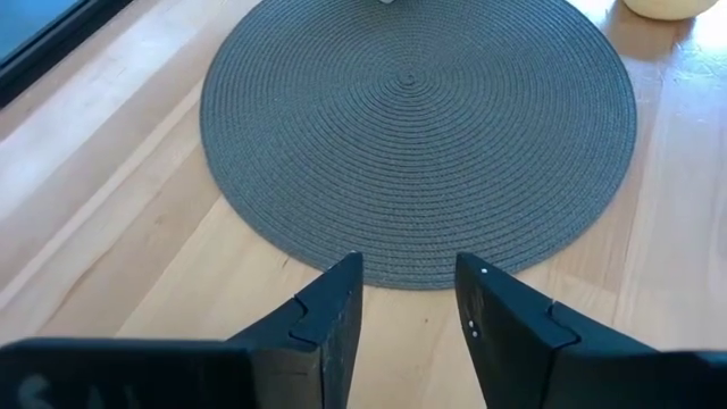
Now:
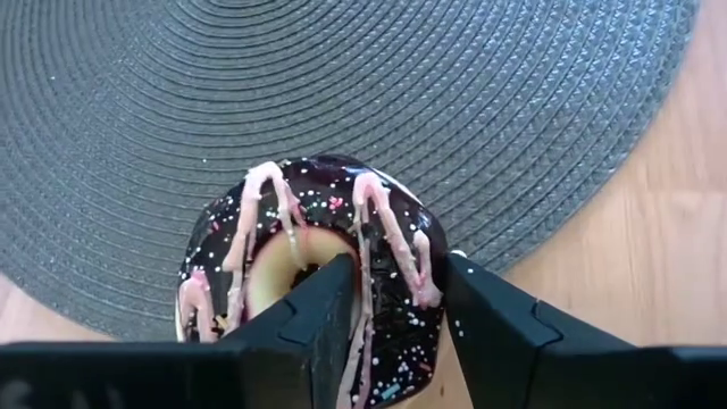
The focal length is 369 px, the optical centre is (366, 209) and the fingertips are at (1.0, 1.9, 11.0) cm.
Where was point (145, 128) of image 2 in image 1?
[318, 146]
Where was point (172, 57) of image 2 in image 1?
[344, 116]
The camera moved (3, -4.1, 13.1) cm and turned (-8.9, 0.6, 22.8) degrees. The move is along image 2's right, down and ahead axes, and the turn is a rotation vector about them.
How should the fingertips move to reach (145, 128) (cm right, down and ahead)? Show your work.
In image 1: (318, 146)
Lens distortion: small
Corrected for the turn = (318, 146) rotated by (8.9, -0.6, -22.8) degrees = (279, 112)
Parallax in x = 279 - 145 = 134 px
Pixels from centre = 279 - 366 = -87 px
Depth = (focal length * move right - pixels from centre * move ahead) / parallax = (369 * 3 - (-87) * 13.1) / 134 = (1107 - (-1139.7)) / 134 = 2246.7 / 134 = 16.8 cm
Right of the camera = (x - centre x) * depth / focal length = (145 - 366) * 16.8 / 369 = -10.1 cm
Down from the camera = (y - centre y) * depth / focal length = (128 - 209) * 16.8 / 369 = -3.7 cm
From the fingertips = (right, down, depth) - fingertips = (-10.1, -3.7, 16.8) - (1.0, 1.9, 11.0) = (-11.1, -5.6, 5.8) cm
Between the fingers? no
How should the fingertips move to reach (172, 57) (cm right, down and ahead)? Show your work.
In image 1: (344, 116)
Lens distortion: small
Corrected for the turn = (344, 116) rotated by (8.9, -0.6, -22.8) degrees = (291, 71)
Parallax in x = 291 - 172 = 119 px
Pixels from centre = 291 - 366 = -75 px
Depth = (focal length * move right - pixels from centre * move ahead) / parallax = (369 * 3 - (-75) * 13.1) / 119 = (1107 - (-982.5)) / 119 = 2089.5 / 119 = 17.6 cm
Right of the camera ≈ -9.4 cm
Down from the camera ≈ -7.3 cm
From the fingertips = (right, down, depth) - fingertips = (-9.4, -7.3, 17.6) - (1.0, 1.9, 11.0) = (-10.4, -9.2, 6.6) cm
Between the fingers? no
